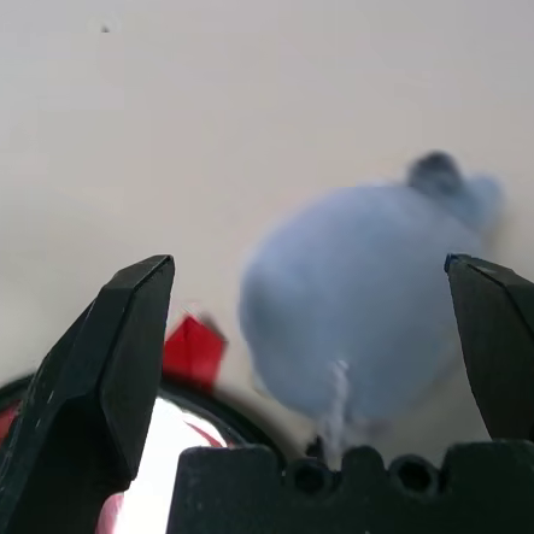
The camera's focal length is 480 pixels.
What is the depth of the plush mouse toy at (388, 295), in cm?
19.2
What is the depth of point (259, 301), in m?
0.196
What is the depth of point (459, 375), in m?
0.177
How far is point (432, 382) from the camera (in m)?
0.177
